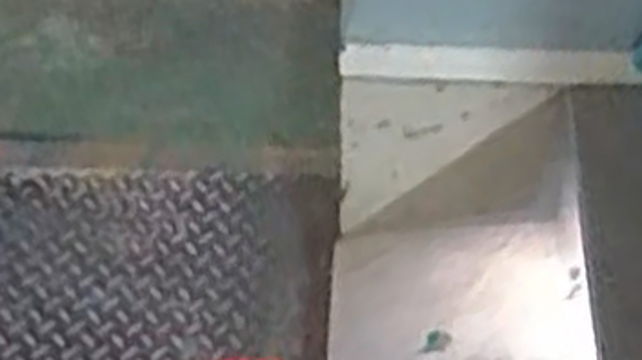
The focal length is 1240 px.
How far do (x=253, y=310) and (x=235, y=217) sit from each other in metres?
0.191

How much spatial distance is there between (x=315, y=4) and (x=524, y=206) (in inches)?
65.55

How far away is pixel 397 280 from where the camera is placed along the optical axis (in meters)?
1.340

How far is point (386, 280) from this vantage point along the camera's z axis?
1.359 m

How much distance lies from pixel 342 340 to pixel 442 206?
0.186m

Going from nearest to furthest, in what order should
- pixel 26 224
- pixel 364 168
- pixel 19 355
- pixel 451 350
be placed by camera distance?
pixel 451 350 < pixel 364 168 < pixel 19 355 < pixel 26 224

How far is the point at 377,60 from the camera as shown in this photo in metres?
1.252

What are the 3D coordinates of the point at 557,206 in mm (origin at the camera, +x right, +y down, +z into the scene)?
(223, 25, 1157)

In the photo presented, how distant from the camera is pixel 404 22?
50.19 inches

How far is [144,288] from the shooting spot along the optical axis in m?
1.995

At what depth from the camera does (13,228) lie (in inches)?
83.12

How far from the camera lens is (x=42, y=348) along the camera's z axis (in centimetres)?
190.8

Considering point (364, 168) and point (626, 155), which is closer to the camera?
point (626, 155)

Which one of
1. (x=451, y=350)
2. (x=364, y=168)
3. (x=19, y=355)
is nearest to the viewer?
(x=451, y=350)

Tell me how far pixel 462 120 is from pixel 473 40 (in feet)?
0.280

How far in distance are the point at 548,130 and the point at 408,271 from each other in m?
0.247

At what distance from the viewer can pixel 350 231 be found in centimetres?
146.1

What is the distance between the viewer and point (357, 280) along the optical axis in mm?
1406

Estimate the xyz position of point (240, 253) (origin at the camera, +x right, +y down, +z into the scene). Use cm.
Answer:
(-12.7, 11.8, 199.8)

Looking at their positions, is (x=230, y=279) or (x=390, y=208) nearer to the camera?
(x=390, y=208)

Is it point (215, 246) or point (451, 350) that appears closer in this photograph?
point (451, 350)

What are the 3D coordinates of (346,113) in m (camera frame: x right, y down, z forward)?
(0.027, -0.069, 1.288)

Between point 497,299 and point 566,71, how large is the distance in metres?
0.256
